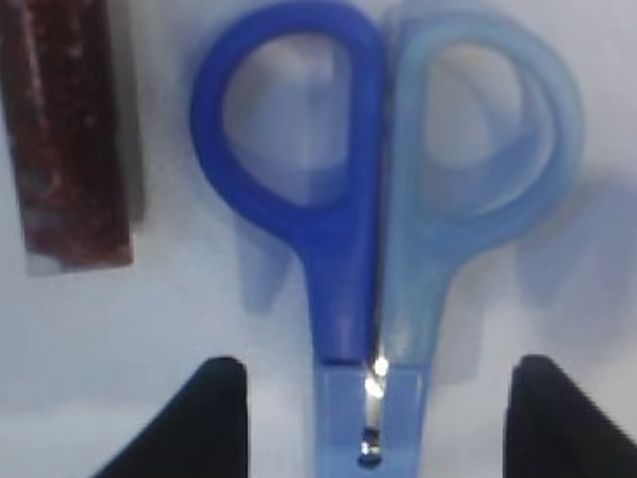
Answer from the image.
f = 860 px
Input: What's the camera's distance to the dark glitter glue stick at (47, 27)?
A) 17.3 cm B) 10.4 cm
Output: B
Input: What's the camera's distance to the scissors at (377, 306)?
A) 26.6 cm B) 12.6 cm C) 6.0 cm
Output: B
Input: What's the camera's distance to the surface at (189, 279)?
A) 22.8 cm B) 13.3 cm
Output: B
Input: What's the camera's distance to the surface at (568, 21)?
A) 11.1 cm B) 77.8 cm C) 21.3 cm D) 40.7 cm
Output: A
Input: What's the camera's distance to the surface at (515, 100)?
A) 11.7 cm B) 22.3 cm
Output: A
Input: What's the camera's distance to the surface at (510, 37)?
A) 11.1 cm B) 20.6 cm
Output: A
